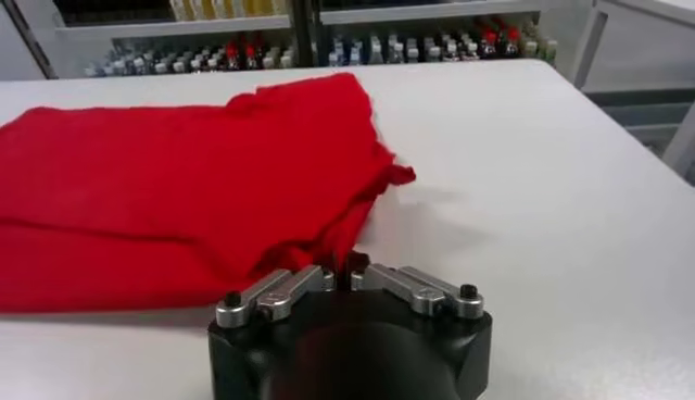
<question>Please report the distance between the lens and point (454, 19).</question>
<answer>141.4 centimeters from the camera.</answer>
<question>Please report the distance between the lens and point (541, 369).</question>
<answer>20.1 centimeters from the camera.</answer>
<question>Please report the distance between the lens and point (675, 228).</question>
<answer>27.0 centimeters from the camera.</answer>
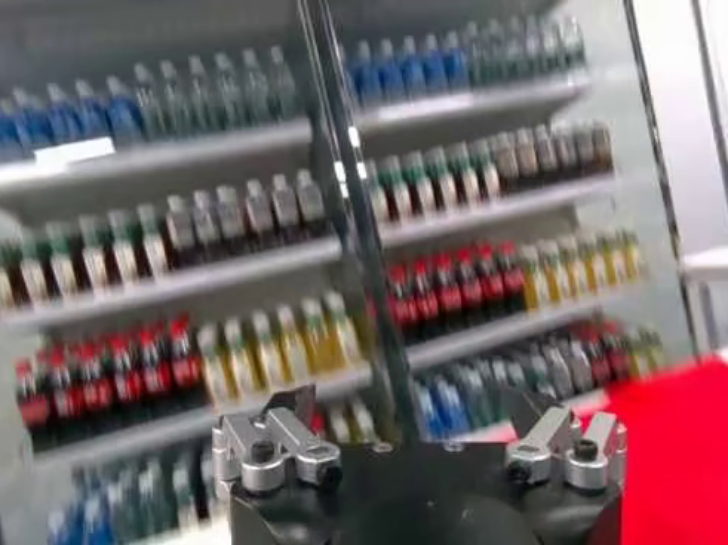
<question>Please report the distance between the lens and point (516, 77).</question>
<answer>139.8 centimeters from the camera.</answer>
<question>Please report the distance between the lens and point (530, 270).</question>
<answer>118.8 centimeters from the camera.</answer>
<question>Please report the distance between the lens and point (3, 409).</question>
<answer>114.1 centimeters from the camera.</answer>
